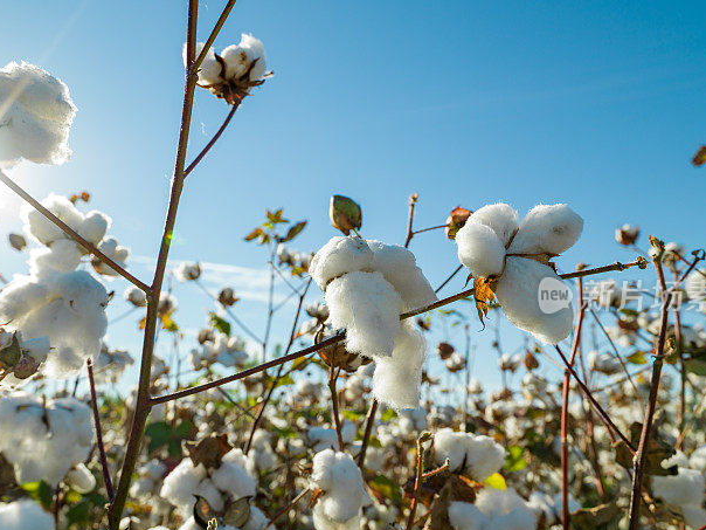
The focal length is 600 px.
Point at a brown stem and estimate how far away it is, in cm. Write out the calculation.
Pixel: (99, 433)
Edges: (88, 359), (110, 503)
Size in pixels = sqrt((110 - 88)^2 + (503 - 359)^2) = 146 px
True size ≈ 11.9 cm
Distance = focal length * true size / size in pixels = 600 * 11.9 / 146 = 48.9 cm
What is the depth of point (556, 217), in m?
0.360
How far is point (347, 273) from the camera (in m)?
0.359
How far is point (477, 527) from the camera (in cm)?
53.9
